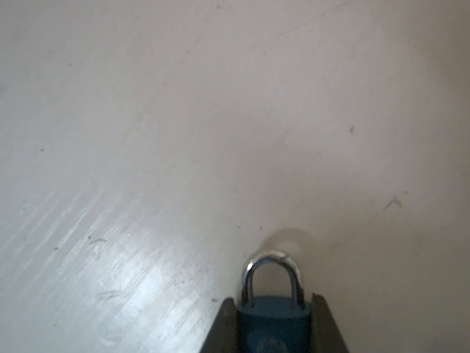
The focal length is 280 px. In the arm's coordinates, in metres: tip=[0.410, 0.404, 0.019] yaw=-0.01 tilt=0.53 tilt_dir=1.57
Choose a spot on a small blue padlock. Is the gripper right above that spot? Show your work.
Small blue padlock: at (274, 323)
Where the gripper would land: (271, 313)
Offset right in the picture ≈ 0.000 m
Offset up in the picture ≈ 0.002 m
Picture right, in the arm's axes = (cos(yaw), sin(yaw)) = (cos(-0.01), sin(-0.01)) = (1.000, -0.010)
Picture up, in the arm's axes = (-sin(yaw), cos(yaw)) = (0.010, 1.000)
Move = offset right × picture right + offset up × picture up = 0.000 × (1.000, -0.010) + 0.002 × (0.010, 1.000) = (0.000, 0.002) m
Target = tip + move = (0.410, 0.404) + (0.000, 0.002) = (0.410, 0.406) m
Length of the move = √(0.000² + 0.002²) = 0.002 m
Lined up (within 0.02 m)? 0.002 < 0.02, so yes
